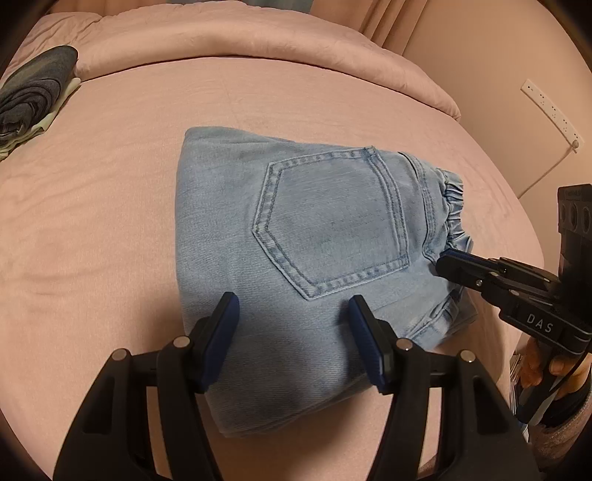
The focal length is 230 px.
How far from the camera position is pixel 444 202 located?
0.520ft

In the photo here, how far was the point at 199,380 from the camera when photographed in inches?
2.39

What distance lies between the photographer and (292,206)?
0.13 m

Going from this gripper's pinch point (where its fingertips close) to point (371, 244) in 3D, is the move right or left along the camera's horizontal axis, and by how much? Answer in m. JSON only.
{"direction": "right", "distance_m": 0.048}

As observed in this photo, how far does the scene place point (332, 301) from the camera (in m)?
0.12

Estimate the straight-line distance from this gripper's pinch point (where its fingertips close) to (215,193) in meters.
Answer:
0.08

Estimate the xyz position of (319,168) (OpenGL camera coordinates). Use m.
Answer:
(0.016, 0.051, -0.147)

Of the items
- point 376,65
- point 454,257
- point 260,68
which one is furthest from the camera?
point 376,65

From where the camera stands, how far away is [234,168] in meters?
0.14

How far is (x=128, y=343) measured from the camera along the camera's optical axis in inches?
3.36

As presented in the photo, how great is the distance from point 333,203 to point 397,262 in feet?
0.20

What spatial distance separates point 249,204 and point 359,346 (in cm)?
9.6

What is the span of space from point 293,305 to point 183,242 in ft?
0.23

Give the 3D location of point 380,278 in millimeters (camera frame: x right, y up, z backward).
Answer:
(54, -21, -136)

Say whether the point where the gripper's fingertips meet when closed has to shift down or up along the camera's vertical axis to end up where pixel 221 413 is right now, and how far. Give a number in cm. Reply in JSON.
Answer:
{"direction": "down", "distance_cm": 4.3}

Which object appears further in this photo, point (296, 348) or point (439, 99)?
point (439, 99)

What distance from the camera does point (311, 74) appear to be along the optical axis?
0.36 m

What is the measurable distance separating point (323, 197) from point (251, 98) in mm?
186

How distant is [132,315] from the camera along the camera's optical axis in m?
0.09

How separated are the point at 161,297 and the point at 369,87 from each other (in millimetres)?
570

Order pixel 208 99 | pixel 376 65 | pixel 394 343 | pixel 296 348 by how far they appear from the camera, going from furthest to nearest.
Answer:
1. pixel 376 65
2. pixel 208 99
3. pixel 296 348
4. pixel 394 343

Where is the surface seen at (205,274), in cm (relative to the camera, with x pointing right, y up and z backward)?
(-4.6, -1.5, -11.1)

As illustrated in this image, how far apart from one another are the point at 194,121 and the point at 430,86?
825 millimetres

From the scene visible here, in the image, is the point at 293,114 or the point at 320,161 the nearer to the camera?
the point at 320,161

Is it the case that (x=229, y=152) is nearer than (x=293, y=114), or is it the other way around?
(x=229, y=152)

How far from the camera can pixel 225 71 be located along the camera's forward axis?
26.9 cm

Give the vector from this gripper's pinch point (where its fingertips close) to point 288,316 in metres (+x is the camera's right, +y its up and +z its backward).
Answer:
(-0.003, -0.001, 0.020)
